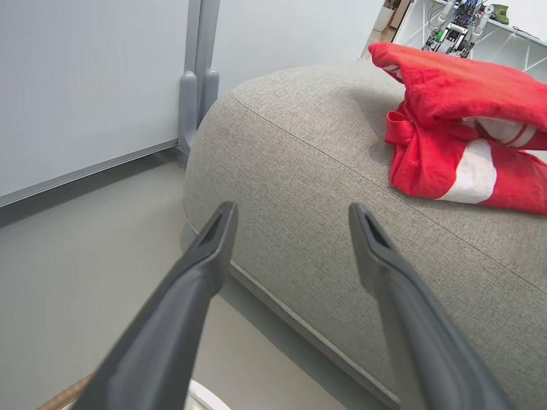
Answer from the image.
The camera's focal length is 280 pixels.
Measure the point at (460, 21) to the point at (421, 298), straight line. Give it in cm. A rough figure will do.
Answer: The distance separating the point at (460, 21) and the point at (421, 298) is roughly 318cm.
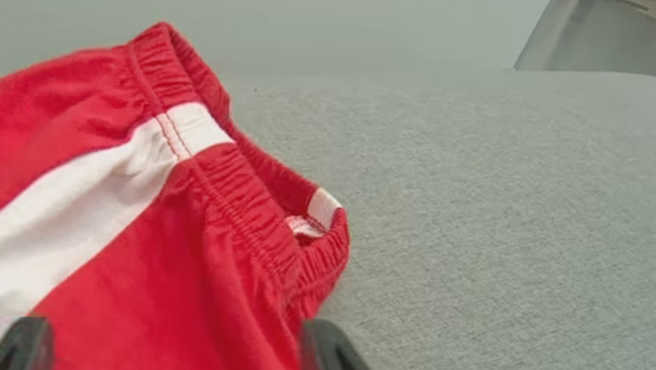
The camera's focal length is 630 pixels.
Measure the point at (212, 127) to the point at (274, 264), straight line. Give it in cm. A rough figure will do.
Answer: The distance separating the point at (212, 127) and the point at (274, 264) is roughly 5cm.
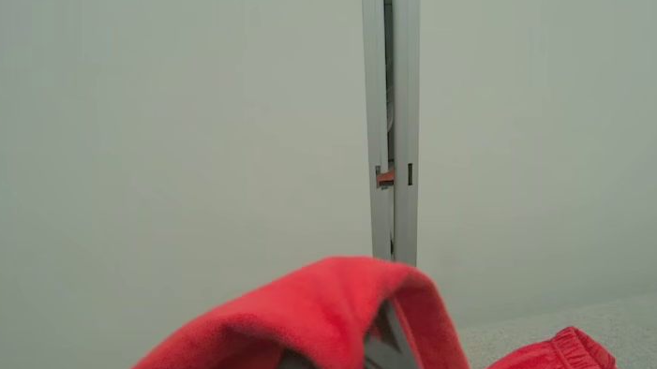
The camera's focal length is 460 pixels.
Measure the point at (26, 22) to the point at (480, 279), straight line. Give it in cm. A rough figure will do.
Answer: The distance separating the point at (26, 22) and the point at (480, 279) is roughly 76cm.
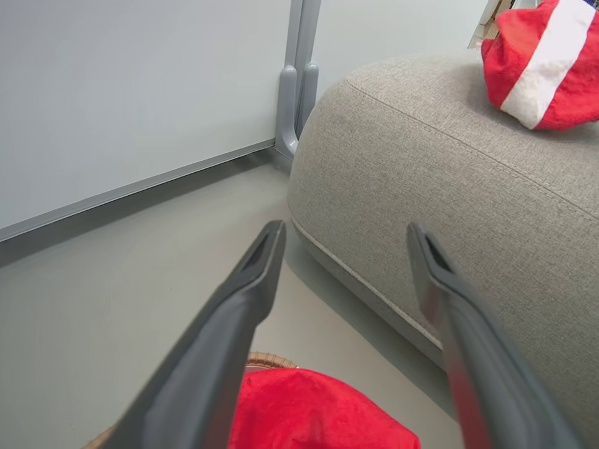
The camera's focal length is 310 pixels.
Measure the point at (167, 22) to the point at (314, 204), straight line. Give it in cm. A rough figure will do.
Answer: The distance separating the point at (167, 22) and the point at (314, 204) is roughly 31cm.
